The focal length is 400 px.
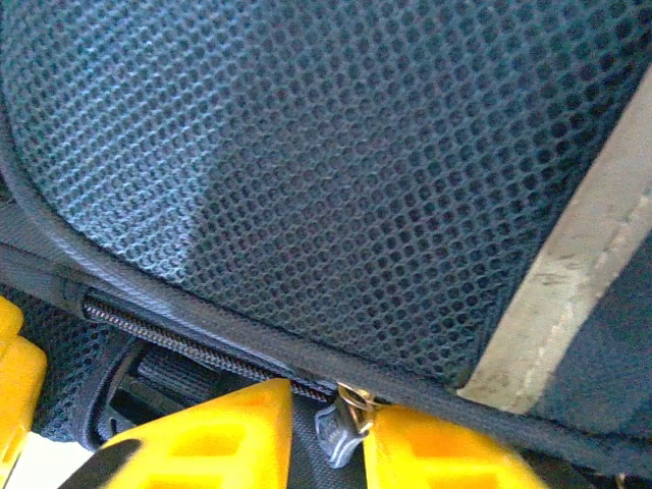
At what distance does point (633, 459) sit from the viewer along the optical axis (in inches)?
2.47

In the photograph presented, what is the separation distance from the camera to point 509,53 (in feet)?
0.194

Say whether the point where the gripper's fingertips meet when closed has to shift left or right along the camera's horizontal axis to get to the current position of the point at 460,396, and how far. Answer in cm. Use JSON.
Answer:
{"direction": "right", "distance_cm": 2.3}

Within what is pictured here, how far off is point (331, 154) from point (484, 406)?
50mm

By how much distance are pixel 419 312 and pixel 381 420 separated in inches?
0.81

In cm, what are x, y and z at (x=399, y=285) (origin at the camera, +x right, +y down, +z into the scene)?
(1.4, 0.7, 7.4)

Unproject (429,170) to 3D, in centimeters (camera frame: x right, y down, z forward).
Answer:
(1.7, -1.3, 6.7)

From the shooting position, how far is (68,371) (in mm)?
121

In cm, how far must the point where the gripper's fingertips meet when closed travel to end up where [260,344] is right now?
2.6

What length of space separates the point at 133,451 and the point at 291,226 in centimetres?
4.5

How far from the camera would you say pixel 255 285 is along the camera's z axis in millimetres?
81

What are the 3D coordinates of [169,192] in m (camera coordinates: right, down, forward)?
(-0.032, -0.011, 0.081)

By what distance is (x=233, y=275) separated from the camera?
0.269 feet

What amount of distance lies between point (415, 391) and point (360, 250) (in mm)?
26

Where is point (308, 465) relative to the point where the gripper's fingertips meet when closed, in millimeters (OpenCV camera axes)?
(-5, 16, 2)

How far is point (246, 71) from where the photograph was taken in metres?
0.068

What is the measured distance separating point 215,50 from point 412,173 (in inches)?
1.57

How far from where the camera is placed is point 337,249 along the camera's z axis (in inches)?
2.97

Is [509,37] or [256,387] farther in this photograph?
[256,387]

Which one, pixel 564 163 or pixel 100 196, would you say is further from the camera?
pixel 100 196

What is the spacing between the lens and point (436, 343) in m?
0.072

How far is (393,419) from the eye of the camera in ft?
0.235

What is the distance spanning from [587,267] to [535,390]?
2.2cm

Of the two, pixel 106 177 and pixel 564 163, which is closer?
pixel 564 163
